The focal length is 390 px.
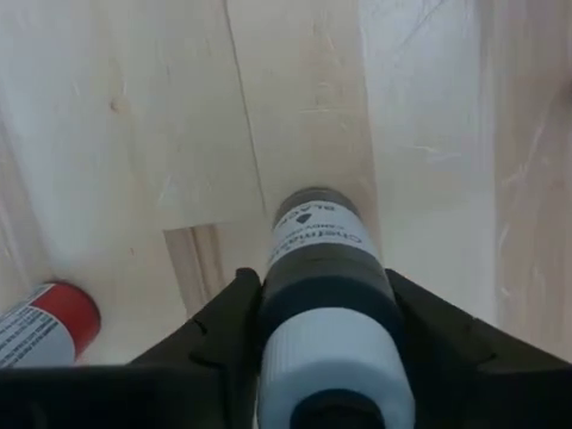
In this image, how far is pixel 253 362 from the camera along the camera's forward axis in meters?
0.082

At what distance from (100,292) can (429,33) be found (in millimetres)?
162

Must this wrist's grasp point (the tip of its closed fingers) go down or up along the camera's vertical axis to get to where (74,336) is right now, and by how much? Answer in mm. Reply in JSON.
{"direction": "down", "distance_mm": 30}

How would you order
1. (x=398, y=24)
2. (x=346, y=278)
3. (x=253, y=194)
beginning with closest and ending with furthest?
1. (x=346, y=278)
2. (x=398, y=24)
3. (x=253, y=194)

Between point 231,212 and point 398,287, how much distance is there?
0.079 meters

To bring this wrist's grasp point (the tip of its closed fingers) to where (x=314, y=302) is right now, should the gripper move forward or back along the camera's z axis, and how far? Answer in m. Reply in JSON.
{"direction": "back", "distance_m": 0.036}

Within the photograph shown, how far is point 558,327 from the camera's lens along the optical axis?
6.30 inches

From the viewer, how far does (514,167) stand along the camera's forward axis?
142 millimetres

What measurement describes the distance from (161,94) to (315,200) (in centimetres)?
6.8

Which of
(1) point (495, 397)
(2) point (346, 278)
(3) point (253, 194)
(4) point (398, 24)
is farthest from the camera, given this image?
(3) point (253, 194)

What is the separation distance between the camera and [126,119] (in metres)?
0.142

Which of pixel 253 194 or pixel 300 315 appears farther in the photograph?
pixel 253 194

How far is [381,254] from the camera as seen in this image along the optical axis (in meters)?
0.155

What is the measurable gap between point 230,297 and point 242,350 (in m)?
0.016

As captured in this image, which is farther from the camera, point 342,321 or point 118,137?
point 118,137

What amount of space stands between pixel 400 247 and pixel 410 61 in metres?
0.069

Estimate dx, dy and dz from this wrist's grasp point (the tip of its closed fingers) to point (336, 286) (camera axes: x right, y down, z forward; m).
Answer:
(0.000, -0.006, -0.036)

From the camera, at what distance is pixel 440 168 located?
14.4 centimetres

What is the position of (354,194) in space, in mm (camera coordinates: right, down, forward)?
(26, -7, 148)

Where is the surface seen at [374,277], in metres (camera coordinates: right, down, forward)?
(0.018, 0.013, 0.079)

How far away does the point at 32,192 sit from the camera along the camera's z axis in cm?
15.2

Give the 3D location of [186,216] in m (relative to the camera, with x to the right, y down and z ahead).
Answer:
(-0.039, 0.001, 0.153)

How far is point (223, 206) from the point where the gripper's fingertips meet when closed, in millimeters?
59

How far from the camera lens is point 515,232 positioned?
15.0 cm

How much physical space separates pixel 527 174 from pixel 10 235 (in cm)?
20.5

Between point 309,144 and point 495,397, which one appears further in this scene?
point 309,144

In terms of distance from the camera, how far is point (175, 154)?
0.145m
